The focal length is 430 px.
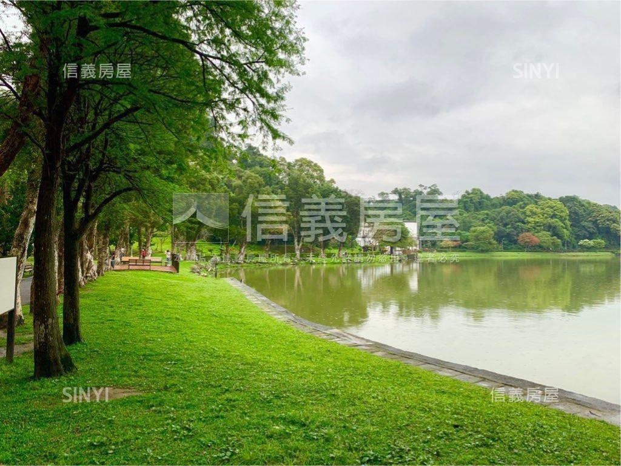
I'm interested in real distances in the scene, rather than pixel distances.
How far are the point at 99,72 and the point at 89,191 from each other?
2509 mm

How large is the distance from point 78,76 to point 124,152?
219cm

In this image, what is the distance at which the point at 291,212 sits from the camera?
128 feet

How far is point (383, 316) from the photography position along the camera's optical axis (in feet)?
40.5

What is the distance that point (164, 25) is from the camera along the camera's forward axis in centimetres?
427

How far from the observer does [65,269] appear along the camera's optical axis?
6.55 meters

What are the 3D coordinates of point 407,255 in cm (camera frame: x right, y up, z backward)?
(1114, -255, -4897)

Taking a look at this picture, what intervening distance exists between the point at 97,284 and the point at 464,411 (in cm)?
1282

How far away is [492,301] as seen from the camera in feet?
50.0

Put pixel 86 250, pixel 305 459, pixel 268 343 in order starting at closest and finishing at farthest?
1. pixel 305 459
2. pixel 268 343
3. pixel 86 250

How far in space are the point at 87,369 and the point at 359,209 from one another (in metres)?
37.5

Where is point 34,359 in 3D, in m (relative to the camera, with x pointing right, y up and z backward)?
(-3.54, -1.62, -5.45)

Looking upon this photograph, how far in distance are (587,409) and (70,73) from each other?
7.02 meters

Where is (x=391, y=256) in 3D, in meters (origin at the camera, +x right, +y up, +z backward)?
(8.67, -2.56, -45.50)

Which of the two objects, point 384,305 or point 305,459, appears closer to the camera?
point 305,459

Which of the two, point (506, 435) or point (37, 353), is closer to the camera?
point (506, 435)

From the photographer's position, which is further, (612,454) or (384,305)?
(384,305)

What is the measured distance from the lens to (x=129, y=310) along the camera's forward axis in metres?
10.1

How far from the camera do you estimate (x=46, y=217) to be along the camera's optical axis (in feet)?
16.6

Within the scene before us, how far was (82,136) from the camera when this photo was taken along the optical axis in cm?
641

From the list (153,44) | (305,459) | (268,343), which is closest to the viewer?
(305,459)

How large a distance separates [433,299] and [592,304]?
206 inches

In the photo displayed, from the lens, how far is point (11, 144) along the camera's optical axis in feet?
19.1
